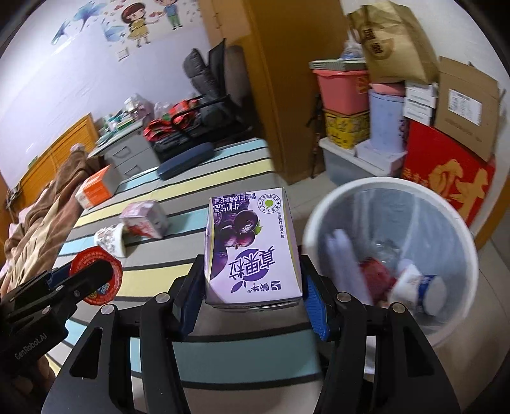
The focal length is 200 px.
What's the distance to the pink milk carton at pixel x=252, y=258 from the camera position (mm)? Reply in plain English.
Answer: The distance from the camera to the pink milk carton at pixel x=252, y=258 is 99 millimetres.
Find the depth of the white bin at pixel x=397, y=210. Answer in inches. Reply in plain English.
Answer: The z-distance from the camera to the white bin at pixel x=397, y=210 is 9.8 inches.
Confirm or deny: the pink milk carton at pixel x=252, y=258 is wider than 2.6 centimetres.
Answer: Yes
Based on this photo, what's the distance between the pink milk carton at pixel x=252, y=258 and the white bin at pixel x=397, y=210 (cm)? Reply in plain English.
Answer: The pink milk carton at pixel x=252, y=258 and the white bin at pixel x=397, y=210 are 28.0 centimetres apart.
